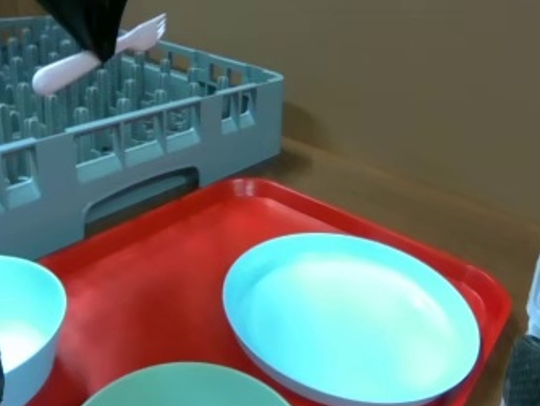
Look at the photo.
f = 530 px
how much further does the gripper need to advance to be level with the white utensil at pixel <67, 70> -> About 35 cm.
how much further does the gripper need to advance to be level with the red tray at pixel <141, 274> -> About 28 cm.
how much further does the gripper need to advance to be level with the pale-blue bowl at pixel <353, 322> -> About 23 cm.
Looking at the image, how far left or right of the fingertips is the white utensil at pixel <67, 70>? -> Left 15 cm.
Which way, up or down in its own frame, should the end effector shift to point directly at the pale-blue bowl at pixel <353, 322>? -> Down.
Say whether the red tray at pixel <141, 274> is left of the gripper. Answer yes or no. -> Yes.
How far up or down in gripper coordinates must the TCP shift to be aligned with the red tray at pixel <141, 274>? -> Down 18 cm.
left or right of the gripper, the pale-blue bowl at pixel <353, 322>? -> Right.
